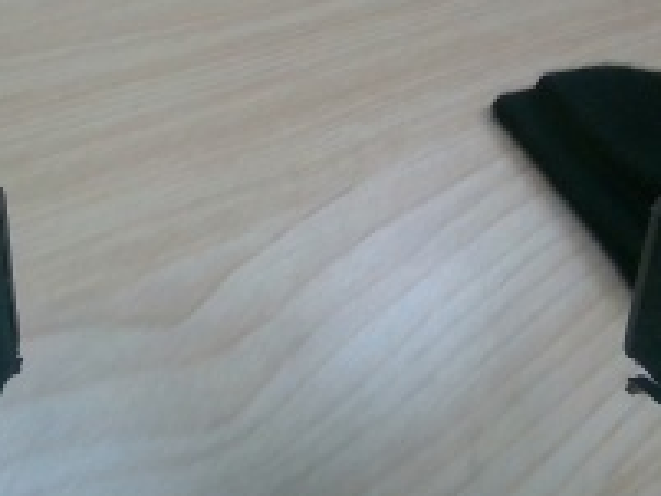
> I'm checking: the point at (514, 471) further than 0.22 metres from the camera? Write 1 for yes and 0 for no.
0
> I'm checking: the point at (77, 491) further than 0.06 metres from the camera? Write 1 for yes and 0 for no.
1
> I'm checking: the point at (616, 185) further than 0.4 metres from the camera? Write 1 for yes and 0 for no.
0
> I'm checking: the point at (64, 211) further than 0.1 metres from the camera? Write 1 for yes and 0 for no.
1
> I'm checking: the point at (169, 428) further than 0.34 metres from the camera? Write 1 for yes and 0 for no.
0
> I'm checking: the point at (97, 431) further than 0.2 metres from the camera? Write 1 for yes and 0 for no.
0
